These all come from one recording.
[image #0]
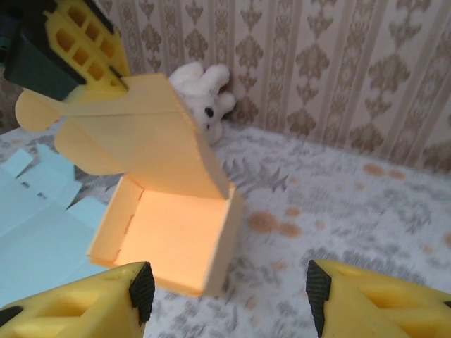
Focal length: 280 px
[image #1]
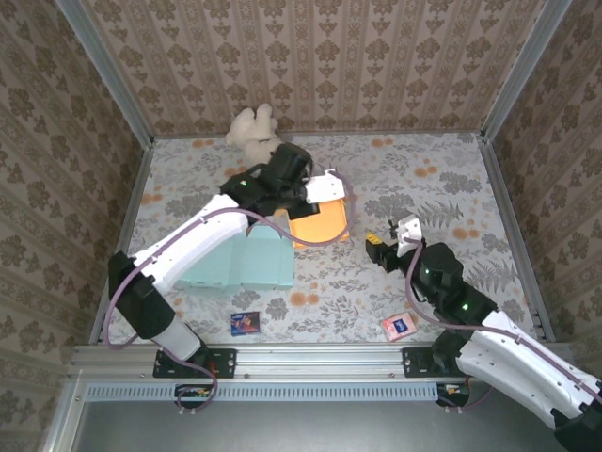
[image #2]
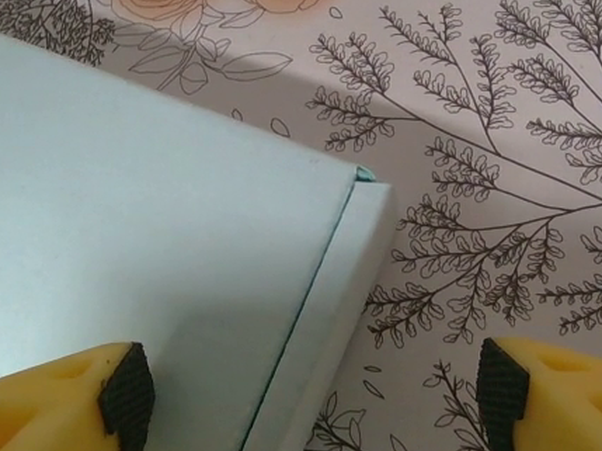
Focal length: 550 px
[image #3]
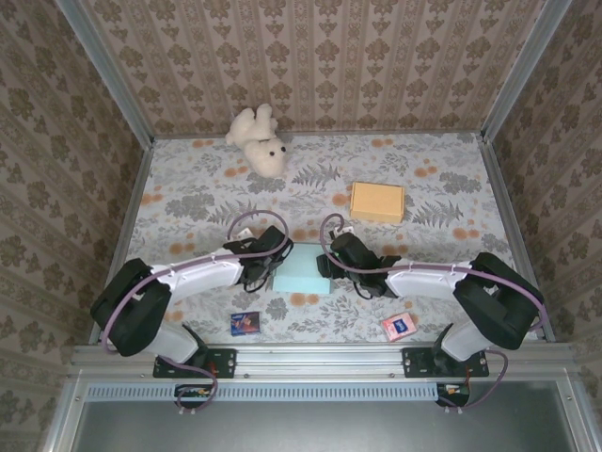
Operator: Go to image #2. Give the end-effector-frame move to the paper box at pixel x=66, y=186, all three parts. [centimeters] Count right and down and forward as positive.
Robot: [-5.2, -1.7, +3.4]
